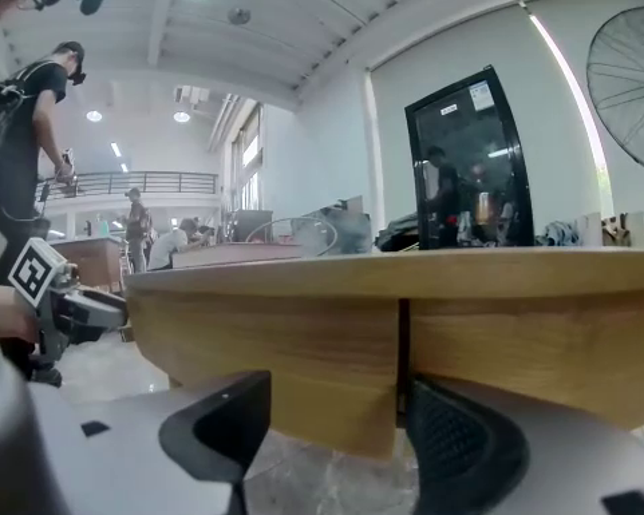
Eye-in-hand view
Between point (311, 98) and point (391, 242), the one more in the foreground is point (391, 242).
As far as I can tell, point (319, 155) is 2.35 m from the camera.
Point (392, 181) appears at a camera distance of 1.76 m.
Of point (249, 225) and point (244, 118), the one nearer the lens is point (249, 225).
The z-distance from the camera to point (267, 133) is 3.60 m.
The straight-line distance between point (249, 225) and point (391, 242) is 1.97 m.
